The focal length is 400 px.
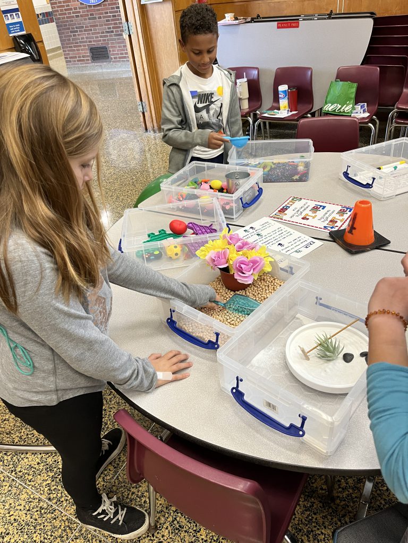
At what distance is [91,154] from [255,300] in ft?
2.02

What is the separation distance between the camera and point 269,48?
434 centimetres

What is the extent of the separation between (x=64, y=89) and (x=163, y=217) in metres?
1.02

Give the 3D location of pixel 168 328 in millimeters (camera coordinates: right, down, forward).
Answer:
(-108, 172, 1205)

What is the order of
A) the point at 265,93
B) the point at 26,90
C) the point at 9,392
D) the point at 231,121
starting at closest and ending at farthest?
the point at 26,90 → the point at 9,392 → the point at 231,121 → the point at 265,93

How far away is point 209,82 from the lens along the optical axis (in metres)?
2.21

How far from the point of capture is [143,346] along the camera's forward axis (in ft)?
3.75

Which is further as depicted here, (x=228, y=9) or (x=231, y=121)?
(x=228, y=9)

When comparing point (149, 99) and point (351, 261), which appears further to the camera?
point (149, 99)

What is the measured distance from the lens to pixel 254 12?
488cm

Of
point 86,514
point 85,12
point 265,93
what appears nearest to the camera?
point 86,514

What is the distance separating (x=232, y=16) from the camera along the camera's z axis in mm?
4434

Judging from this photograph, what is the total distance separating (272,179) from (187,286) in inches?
42.6

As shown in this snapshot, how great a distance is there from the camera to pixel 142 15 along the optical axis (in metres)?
4.50

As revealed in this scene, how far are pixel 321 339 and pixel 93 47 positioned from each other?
9662 mm

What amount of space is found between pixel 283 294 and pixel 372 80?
131 inches

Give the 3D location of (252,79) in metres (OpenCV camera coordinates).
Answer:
(0.51, -2.03, 4.22)

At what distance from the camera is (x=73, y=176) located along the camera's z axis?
815mm

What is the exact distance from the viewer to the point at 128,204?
3.55 m

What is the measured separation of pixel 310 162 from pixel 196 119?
0.70 m

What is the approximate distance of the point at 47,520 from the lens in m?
1.44

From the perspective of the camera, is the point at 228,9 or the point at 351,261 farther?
the point at 228,9

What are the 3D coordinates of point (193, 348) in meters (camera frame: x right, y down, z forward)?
(-0.03, 0.21, 1.12)
